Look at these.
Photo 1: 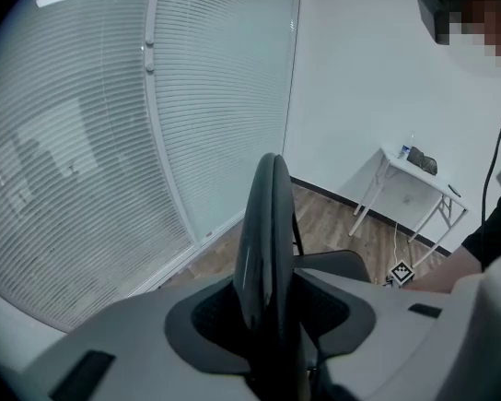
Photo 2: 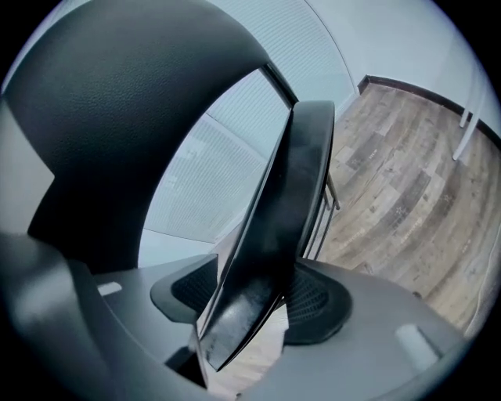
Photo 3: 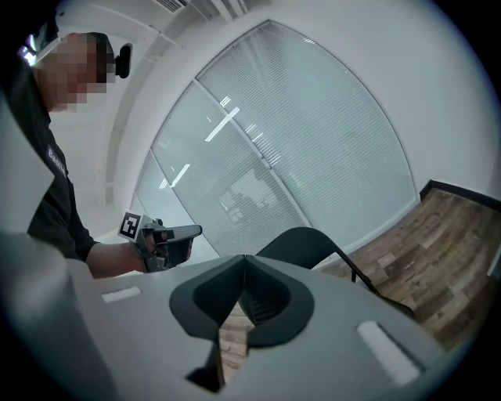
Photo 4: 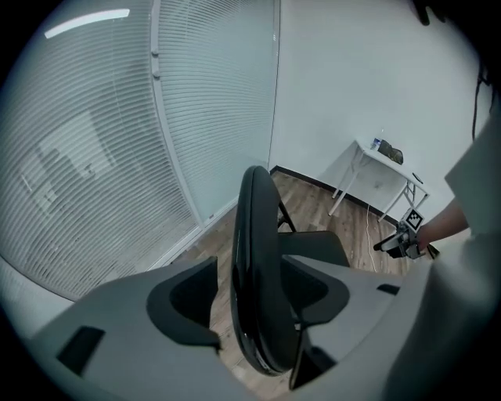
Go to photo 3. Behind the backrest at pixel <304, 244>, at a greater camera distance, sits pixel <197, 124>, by 62.1 centimetres.
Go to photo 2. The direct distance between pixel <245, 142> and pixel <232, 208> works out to 64.1 centimetres.
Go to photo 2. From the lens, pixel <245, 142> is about 73.8 centimetres away.
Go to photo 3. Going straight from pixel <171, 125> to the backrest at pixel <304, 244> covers 181.0 centimetres.
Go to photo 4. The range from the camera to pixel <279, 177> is 171.3 centimetres.
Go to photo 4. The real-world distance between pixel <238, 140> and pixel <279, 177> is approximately 97.7 centimetres.
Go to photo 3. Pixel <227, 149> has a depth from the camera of 103.5 centimetres.
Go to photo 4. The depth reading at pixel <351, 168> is 111.4 centimetres.
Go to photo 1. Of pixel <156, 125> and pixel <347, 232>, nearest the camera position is pixel <156, 125>.
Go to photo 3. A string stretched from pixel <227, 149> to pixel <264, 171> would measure 40.0 centimetres.
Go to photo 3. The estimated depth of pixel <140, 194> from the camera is 183.8 centimetres.
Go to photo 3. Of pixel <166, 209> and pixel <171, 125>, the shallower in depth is pixel <171, 125>.
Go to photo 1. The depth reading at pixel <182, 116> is 56.9 centimetres.
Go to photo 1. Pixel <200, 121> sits 64.4 centimetres from the camera.
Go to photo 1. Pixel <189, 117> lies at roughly 59.7 centimetres from the camera.
